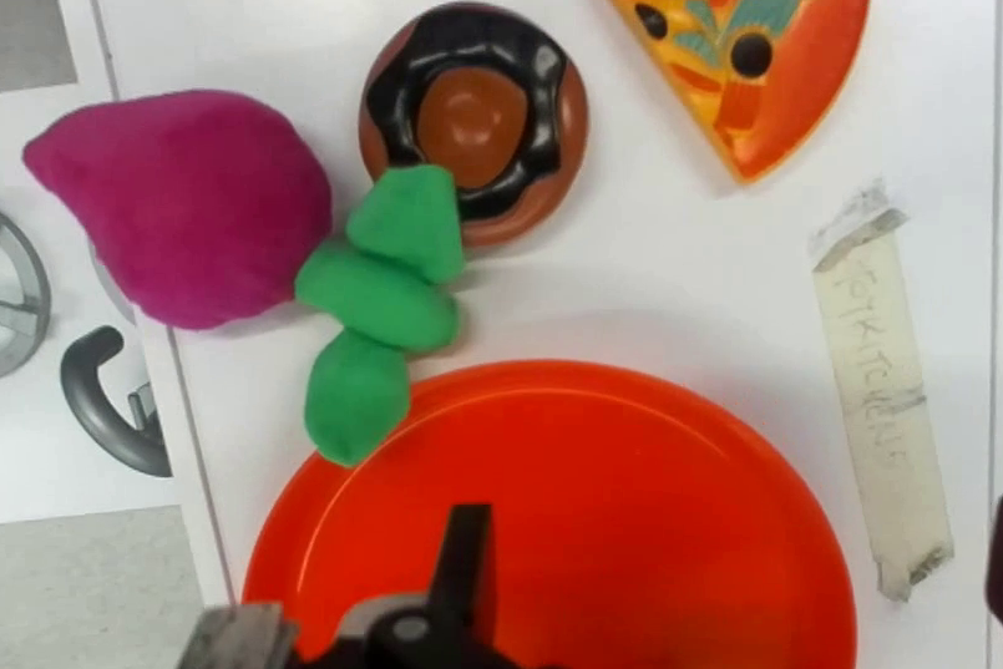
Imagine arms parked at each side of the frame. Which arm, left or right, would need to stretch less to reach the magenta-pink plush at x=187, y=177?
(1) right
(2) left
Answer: 2
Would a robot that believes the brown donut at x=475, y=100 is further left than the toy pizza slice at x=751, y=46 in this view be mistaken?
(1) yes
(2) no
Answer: 2
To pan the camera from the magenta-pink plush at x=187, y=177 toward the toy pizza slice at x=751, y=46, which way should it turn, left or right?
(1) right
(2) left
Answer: 1
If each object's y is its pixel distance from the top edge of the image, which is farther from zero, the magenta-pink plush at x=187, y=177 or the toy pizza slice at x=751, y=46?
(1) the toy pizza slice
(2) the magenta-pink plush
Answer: 2
